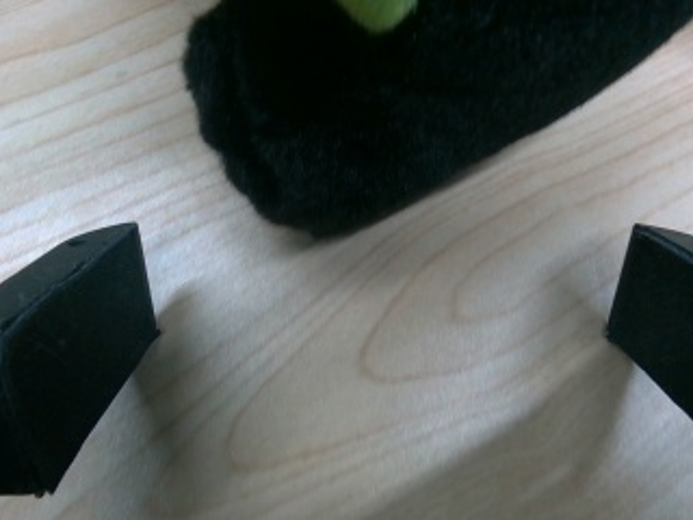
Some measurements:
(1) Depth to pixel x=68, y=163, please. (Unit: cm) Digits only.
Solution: 10.8
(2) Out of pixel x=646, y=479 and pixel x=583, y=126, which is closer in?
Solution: pixel x=646, y=479
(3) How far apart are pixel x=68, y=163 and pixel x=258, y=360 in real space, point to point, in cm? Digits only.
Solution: 6.5
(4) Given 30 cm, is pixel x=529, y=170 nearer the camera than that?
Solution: yes
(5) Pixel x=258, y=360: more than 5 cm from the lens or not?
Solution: yes
